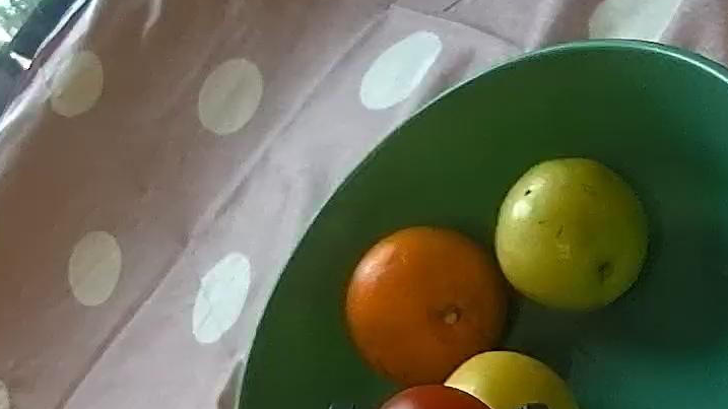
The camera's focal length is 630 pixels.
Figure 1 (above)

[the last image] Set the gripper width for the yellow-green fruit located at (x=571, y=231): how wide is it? 5.4cm
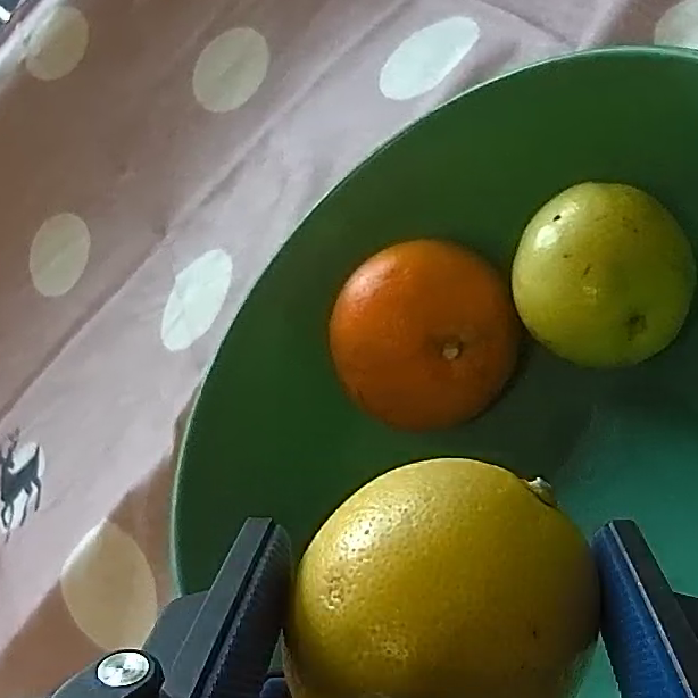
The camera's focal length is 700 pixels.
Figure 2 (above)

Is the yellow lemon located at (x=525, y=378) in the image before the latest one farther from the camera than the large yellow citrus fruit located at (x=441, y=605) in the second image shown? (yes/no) Yes
